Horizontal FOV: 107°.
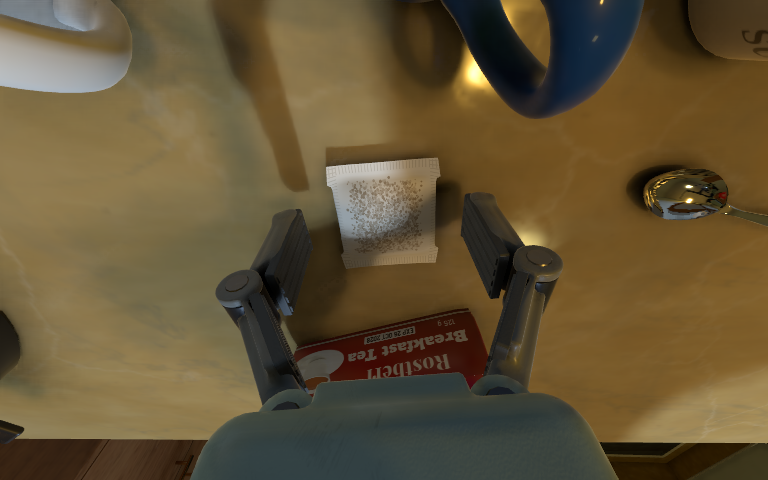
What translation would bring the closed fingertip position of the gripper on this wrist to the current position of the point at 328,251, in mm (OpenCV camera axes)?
(-35, 12, 39)

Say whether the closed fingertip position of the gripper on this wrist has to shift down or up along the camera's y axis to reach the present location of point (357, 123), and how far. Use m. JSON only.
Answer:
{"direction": "up", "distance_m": 0.051}

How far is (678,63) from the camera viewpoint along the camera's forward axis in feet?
0.41

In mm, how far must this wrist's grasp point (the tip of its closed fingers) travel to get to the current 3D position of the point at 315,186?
47

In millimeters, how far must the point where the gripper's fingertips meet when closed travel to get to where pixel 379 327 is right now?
102

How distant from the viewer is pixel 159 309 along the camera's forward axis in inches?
7.83

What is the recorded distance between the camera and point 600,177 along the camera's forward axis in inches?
6.03

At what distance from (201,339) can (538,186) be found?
25.4cm

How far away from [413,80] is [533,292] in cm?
10.0

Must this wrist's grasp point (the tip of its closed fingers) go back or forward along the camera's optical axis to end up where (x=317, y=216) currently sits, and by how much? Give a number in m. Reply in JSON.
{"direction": "forward", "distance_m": 0.026}

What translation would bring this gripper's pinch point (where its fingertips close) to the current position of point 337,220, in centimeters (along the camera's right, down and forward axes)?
(-2.7, -0.7, 2.7)

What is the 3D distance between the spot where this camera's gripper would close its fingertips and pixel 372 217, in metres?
0.02

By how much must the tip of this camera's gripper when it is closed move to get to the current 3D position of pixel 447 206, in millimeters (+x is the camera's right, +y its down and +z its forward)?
(35, -14, 24)

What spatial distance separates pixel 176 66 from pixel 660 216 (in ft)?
0.82

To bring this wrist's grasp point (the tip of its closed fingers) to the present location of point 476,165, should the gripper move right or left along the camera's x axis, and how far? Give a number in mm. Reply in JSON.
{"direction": "right", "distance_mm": 48}

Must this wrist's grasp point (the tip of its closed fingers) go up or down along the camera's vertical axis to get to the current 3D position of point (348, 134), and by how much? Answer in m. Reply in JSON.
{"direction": "up", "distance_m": 0.046}

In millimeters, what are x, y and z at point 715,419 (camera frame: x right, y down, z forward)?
(356, 193, 306)

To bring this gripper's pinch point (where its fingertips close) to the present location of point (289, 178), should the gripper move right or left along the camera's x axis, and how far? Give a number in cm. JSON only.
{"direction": "left", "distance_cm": 5.0}

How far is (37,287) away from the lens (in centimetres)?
18.6

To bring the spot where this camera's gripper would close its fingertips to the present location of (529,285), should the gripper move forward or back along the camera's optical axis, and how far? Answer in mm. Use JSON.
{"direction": "back", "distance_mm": 48}
